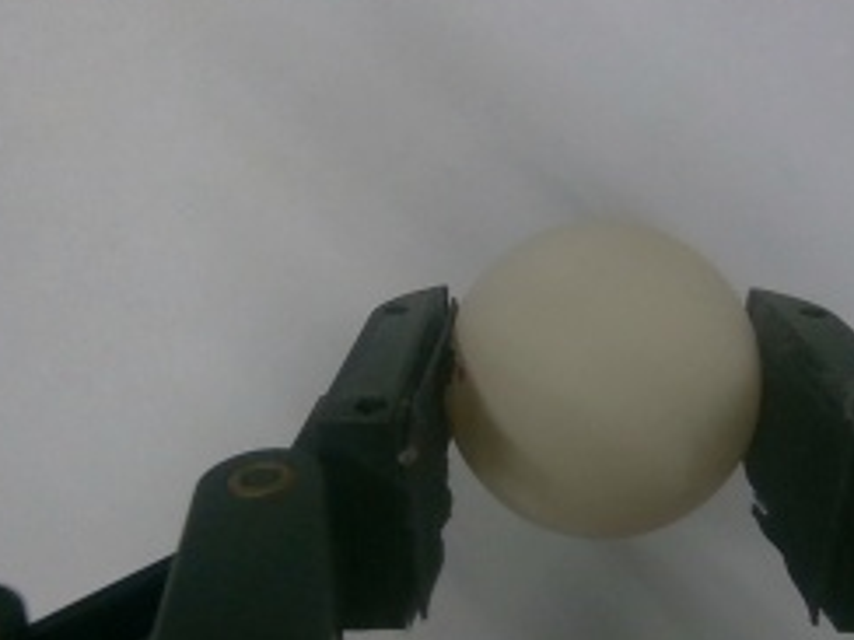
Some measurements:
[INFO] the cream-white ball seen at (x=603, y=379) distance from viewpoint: 8.7 centimeters.
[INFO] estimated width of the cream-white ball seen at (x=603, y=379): 3.6 centimeters.
